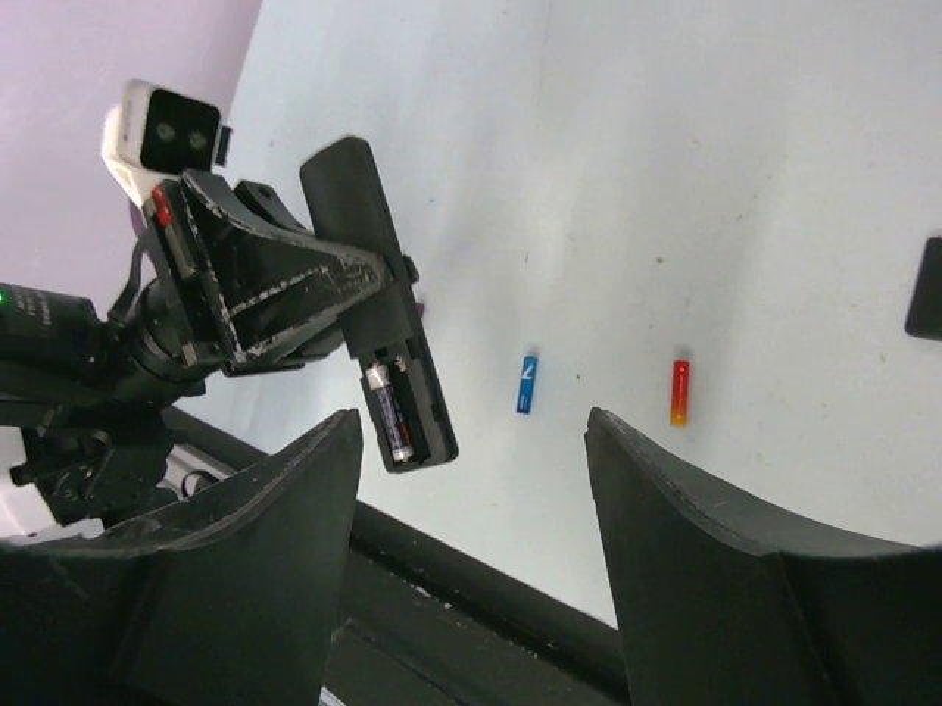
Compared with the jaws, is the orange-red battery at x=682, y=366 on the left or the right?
Right, that's it.
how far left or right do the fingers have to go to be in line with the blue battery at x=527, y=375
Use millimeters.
Approximately 39mm to the right.
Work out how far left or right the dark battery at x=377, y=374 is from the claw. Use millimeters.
Should be 42mm to the left.
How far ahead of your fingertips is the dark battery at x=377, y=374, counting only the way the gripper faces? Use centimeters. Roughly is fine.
About 7cm, forward only.
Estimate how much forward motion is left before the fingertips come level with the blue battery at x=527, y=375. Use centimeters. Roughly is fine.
Looks like 18cm.
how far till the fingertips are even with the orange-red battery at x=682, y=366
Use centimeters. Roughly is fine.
Around 15cm to go.
